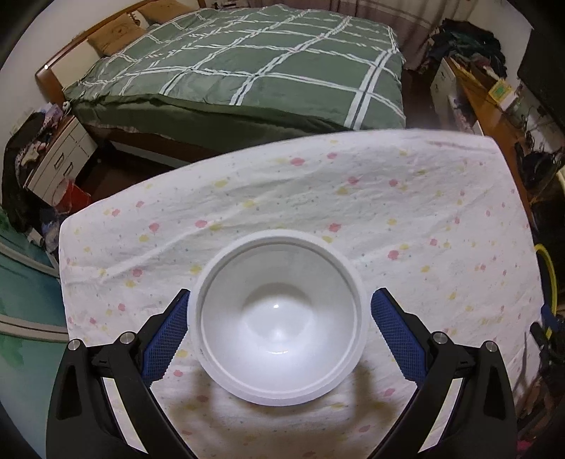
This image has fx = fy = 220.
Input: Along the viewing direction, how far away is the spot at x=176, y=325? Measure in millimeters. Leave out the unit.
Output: 89
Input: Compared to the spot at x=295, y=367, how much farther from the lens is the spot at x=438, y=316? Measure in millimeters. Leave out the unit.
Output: 39
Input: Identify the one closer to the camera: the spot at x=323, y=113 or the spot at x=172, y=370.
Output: spot at x=172, y=370
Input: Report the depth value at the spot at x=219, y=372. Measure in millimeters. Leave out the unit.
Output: 92
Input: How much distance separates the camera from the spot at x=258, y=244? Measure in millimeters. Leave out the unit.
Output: 120
